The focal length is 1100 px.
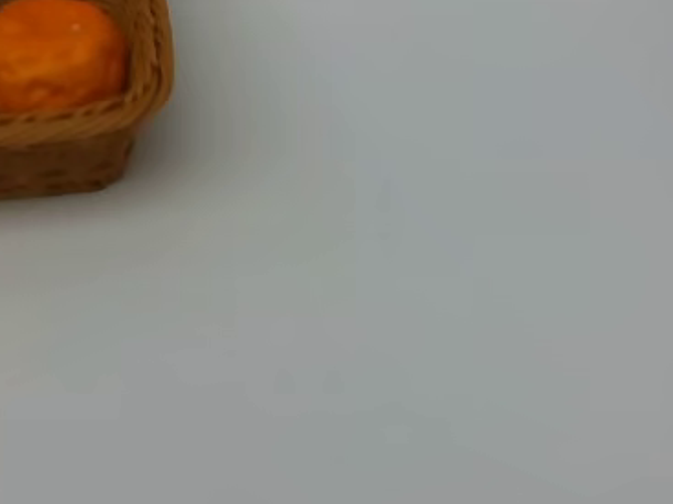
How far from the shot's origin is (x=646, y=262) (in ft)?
1.665

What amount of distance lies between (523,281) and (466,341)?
0.044 m

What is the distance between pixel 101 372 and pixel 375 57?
24.7cm

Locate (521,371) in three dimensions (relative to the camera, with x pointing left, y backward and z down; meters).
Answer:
(-0.076, -0.465, 0.049)

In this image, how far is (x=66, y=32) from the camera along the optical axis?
51.6 cm

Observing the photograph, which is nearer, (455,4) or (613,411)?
(613,411)

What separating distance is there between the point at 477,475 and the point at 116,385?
0.495 ft

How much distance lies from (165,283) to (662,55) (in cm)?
29.7

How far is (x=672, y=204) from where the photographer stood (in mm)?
533

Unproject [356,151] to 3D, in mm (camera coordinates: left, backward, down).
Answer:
(-10, -557, -51)

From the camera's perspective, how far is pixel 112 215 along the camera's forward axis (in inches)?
20.67

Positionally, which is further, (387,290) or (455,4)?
(455,4)

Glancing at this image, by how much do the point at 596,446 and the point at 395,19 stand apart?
29.0 centimetres

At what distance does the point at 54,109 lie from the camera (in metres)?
0.507

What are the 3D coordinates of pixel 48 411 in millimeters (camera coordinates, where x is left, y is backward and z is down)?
(118, -446, 66)

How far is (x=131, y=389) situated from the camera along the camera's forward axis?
1.492 feet

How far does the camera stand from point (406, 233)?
518 millimetres

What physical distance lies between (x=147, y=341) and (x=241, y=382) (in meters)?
0.047

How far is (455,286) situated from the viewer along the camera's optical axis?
496 millimetres

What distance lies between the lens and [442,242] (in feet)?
1.687
